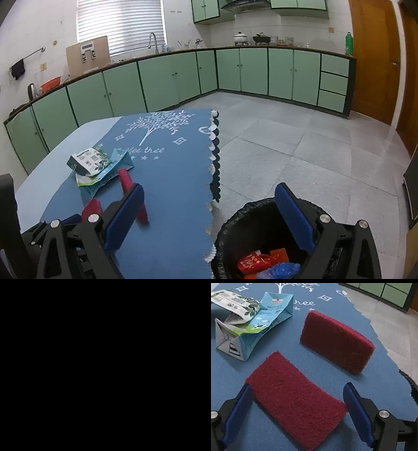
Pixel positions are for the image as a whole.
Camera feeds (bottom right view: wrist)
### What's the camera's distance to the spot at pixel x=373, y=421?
75 millimetres

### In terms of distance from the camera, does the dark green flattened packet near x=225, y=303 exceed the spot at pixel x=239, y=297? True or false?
False

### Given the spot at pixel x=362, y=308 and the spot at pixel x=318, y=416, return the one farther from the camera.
The spot at pixel x=362, y=308

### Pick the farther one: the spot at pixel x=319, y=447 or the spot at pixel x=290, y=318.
The spot at pixel x=290, y=318

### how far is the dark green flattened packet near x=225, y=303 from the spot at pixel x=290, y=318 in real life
99 millimetres

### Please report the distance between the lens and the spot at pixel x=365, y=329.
234 millimetres

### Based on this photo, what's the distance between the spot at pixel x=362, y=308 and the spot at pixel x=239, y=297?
1607 millimetres

